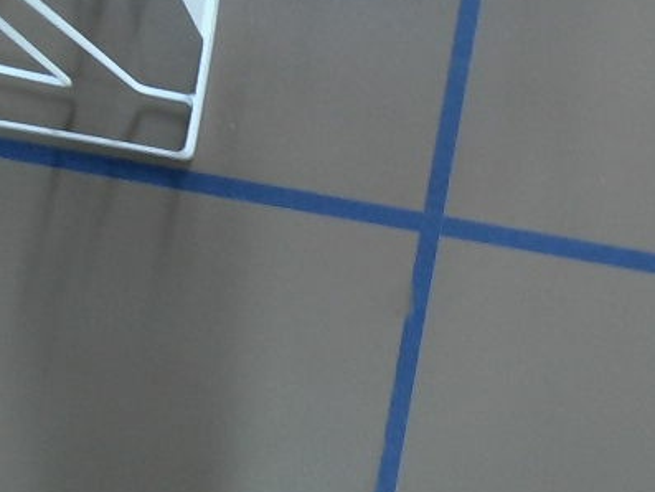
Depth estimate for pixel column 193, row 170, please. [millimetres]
Pixel column 193, row 170 has a depth from the camera of 367 millimetres.
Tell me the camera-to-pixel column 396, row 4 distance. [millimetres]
Pixel column 396, row 4 appears at a camera distance of 369 millimetres.
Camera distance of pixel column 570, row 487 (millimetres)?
The camera is separated from pixel column 570, row 487 by 370 millimetres.
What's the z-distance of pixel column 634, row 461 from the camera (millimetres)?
In camera coordinates, pixel column 634, row 461 has a depth of 370 millimetres.
